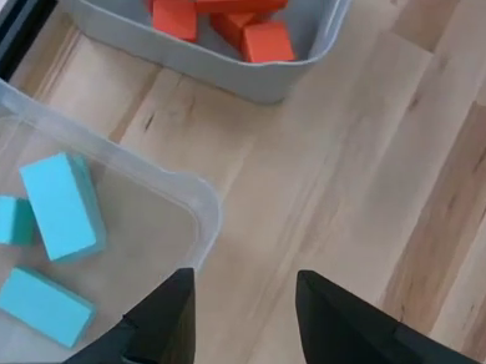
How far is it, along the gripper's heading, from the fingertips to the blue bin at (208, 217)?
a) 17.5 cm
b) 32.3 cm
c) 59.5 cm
a
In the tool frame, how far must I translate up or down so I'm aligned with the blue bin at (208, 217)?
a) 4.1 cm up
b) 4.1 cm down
b
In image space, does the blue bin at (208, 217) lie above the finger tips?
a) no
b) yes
b
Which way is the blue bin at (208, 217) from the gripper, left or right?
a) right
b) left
b
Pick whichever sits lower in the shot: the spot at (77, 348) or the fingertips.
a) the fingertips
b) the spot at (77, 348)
b
